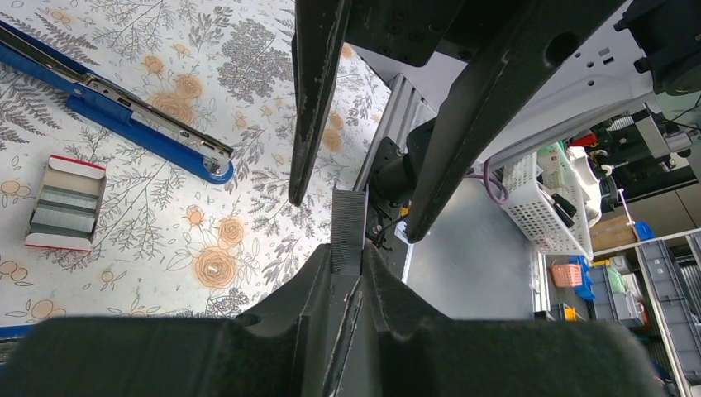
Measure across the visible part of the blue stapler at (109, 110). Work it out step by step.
Physical size ~ 3.8 cm
Edge pixels: (101, 125), (122, 88)
Size in the image = sqrt((122 - 101)**2 + (125 - 88)**2) = 43 px
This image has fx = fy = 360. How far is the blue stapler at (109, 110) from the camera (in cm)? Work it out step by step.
Depth = focal length * physical size / size in the image = 360 * 3.8 / 43 = 31.8 cm
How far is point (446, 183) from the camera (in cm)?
12.5
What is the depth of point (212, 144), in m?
0.352
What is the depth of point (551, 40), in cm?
10.0
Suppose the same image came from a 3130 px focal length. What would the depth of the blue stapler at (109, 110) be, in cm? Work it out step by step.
Depth = focal length * physical size / size in the image = 3130 * 3.8 / 43 = 276.6 cm
